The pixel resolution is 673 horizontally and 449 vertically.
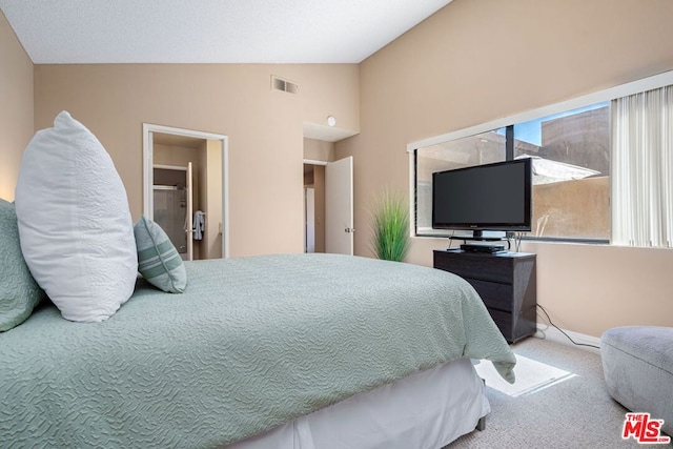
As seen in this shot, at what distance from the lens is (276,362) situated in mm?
924

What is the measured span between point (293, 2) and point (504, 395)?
3.52 m

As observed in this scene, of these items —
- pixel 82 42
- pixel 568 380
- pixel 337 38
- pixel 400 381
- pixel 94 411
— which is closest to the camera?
pixel 94 411

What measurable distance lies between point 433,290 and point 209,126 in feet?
11.6

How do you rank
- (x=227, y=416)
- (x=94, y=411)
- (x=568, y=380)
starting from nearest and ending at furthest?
(x=94, y=411)
(x=227, y=416)
(x=568, y=380)

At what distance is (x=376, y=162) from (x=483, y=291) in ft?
8.33

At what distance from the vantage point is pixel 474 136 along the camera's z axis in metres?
3.58

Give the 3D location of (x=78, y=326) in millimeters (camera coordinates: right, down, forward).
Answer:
(-642, 254, 818)

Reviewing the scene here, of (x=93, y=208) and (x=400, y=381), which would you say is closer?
(x=93, y=208)

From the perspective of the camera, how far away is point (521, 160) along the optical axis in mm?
2770

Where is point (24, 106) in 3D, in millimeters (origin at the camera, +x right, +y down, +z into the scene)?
(-2667, -1007, 2812)

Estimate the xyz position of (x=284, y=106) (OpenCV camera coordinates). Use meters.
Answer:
(-0.71, -1.60, 4.47)

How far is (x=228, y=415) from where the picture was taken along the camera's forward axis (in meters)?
0.84

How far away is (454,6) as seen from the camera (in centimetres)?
365

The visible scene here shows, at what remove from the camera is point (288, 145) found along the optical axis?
4539mm

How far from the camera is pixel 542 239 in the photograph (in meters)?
2.97

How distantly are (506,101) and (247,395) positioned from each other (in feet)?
11.1

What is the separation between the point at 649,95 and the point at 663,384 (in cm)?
194

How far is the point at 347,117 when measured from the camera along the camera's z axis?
502 centimetres

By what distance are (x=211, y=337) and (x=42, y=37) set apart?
3264mm

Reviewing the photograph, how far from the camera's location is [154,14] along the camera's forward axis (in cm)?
268

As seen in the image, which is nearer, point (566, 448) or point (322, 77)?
point (566, 448)

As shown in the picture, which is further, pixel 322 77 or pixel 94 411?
pixel 322 77
